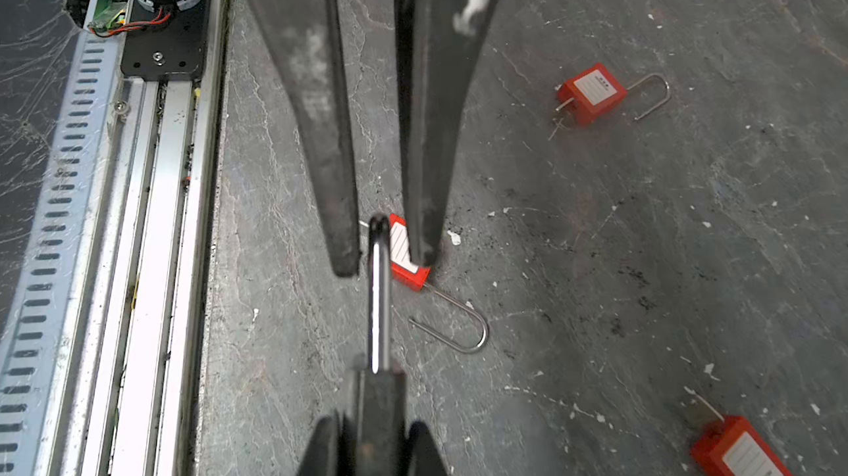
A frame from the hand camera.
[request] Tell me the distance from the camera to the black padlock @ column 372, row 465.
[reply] 8.1cm
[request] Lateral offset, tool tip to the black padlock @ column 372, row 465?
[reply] 0.1cm to the right
